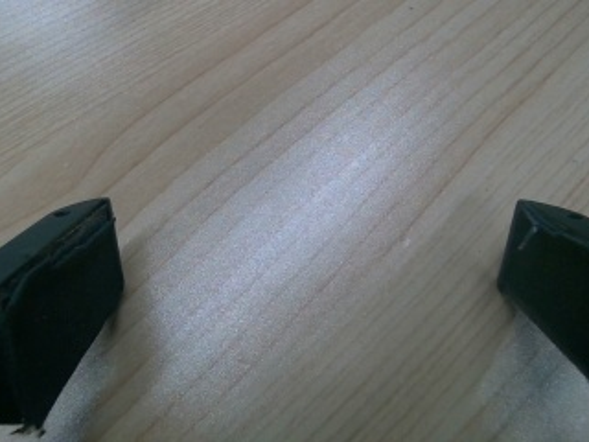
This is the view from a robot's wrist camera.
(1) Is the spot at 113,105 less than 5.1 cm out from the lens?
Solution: nope
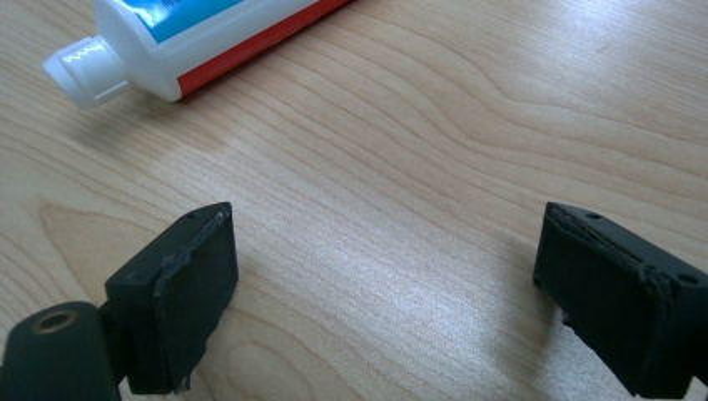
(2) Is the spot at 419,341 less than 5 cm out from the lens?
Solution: nope
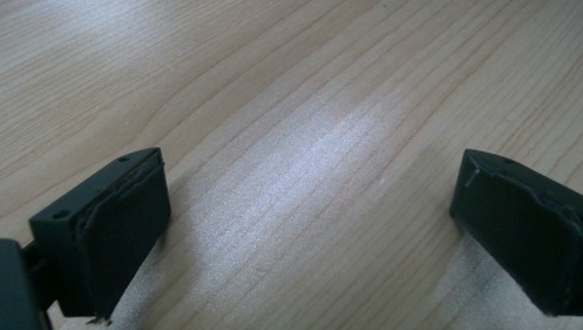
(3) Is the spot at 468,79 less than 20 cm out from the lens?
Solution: yep
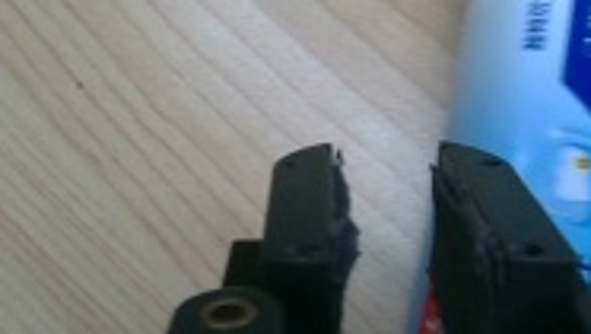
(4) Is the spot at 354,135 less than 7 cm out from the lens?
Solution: nope
